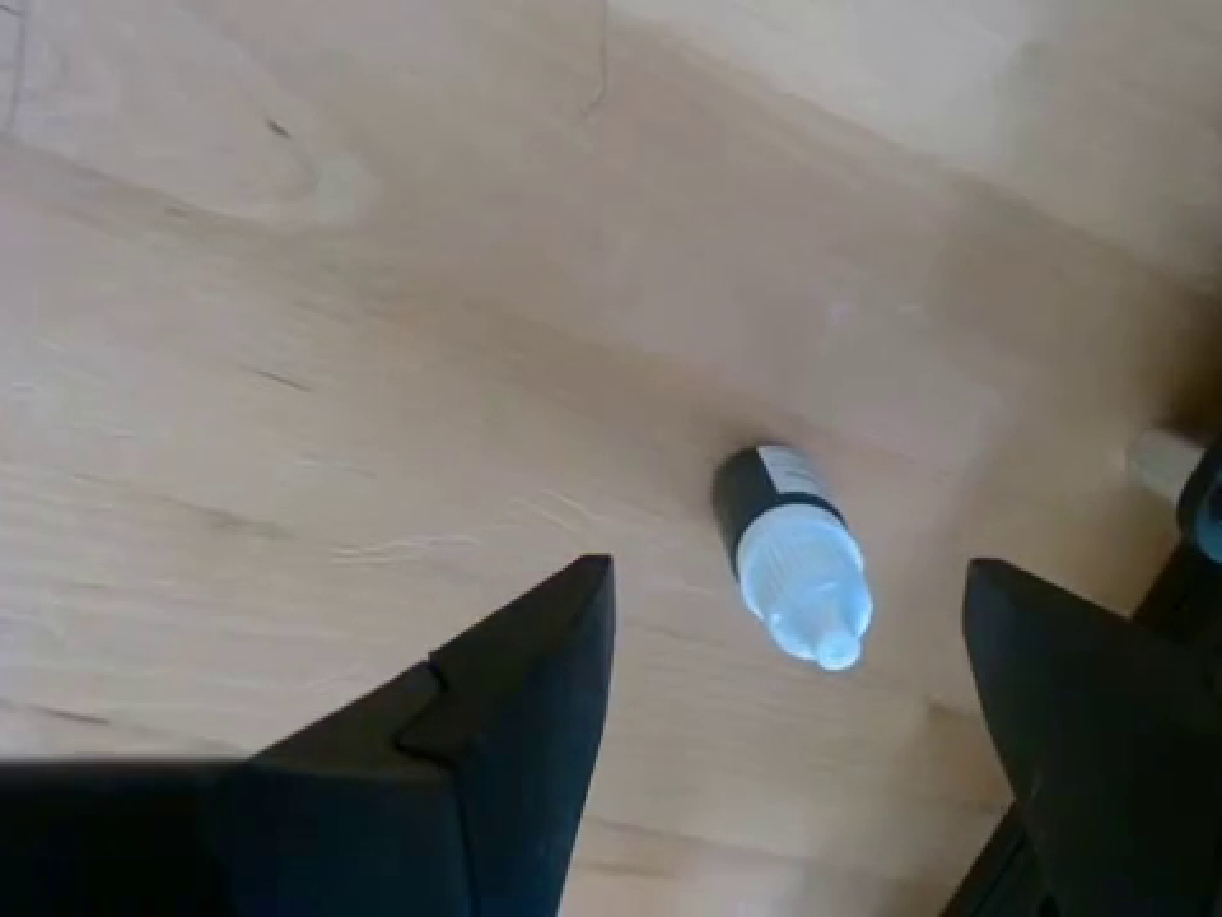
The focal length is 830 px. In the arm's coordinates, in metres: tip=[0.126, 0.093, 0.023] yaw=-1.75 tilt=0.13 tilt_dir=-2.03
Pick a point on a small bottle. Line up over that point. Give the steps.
Small bottle: pixel (790, 554)
Going straight down, the gripper lands at: (800, 588)
Offset right in the picture ≈ 0.000 m
Offset up in the picture ≈ 0.002 m
Picture right, in the arm's axes = (cos(yaw), sin(yaw)) = (cos(-1.75), sin(-1.75)) = (-0.178, -0.984)
Picture up, in the arm's axes = (-sin(yaw), cos(yaw)) = (0.984, -0.178)
Move = offset right × picture right + offset up × picture up = 0.000 × (-0.178, -0.984) + 0.002 × (0.984, -0.178) = (0.002, 0.000) m
Goal = tip + move = (0.126, 0.093) + (0.002, 0.000) = (0.128, 0.093) m
Distance to move = √(0.002² + 0.000²) = 0.002 m
Lined up already (within 0.02 m)? 0.002 < 0.02, so yes
